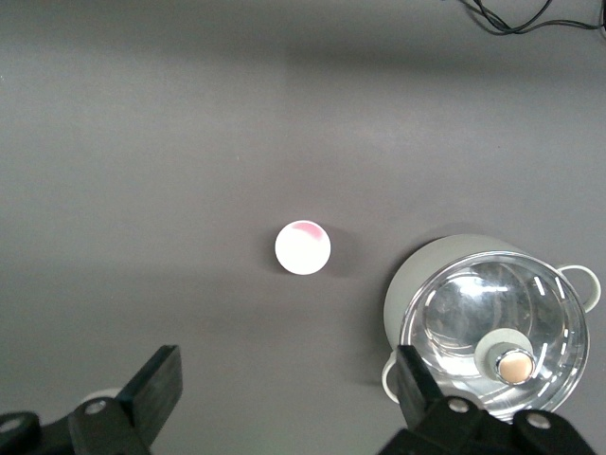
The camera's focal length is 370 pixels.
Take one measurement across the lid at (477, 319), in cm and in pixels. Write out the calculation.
Physical size ≈ 24.5 cm
Edge pixels: (417, 292), (582, 368)
Size in the image = sqrt((582 - 417)^2 + (368 - 292)^2) = 182 px
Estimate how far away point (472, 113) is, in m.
0.557
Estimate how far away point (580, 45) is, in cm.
53.7
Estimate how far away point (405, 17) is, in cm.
54.1
